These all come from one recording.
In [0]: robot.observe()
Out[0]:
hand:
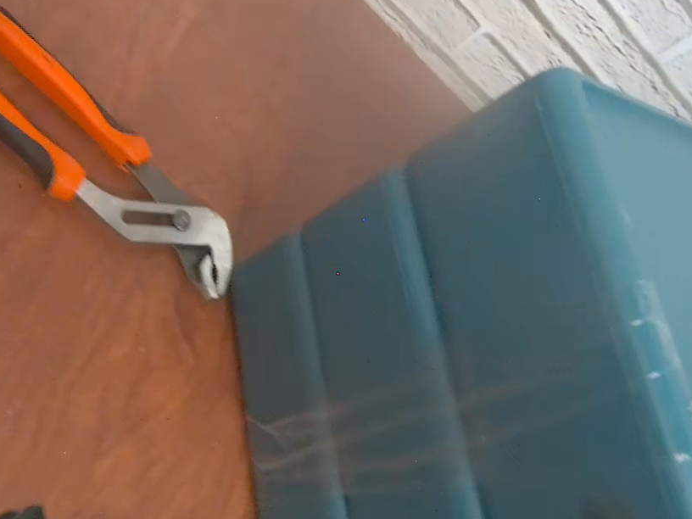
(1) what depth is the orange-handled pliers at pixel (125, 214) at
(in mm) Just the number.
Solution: 312
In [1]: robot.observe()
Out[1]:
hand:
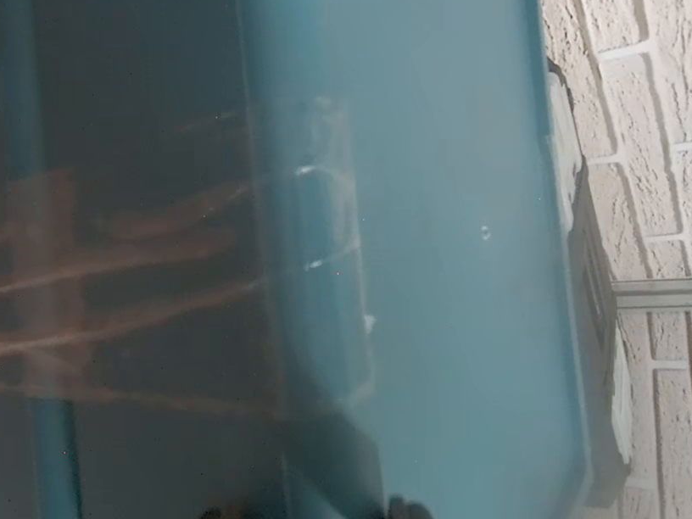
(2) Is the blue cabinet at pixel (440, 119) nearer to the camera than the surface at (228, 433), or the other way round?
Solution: surface at (228, 433)
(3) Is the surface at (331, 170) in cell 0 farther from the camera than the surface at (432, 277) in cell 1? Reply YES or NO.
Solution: YES
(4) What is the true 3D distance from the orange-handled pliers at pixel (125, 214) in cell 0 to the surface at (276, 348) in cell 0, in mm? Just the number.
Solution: 109
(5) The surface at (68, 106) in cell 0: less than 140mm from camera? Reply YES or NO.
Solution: NO
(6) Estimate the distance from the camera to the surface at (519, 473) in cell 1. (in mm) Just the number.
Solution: 200
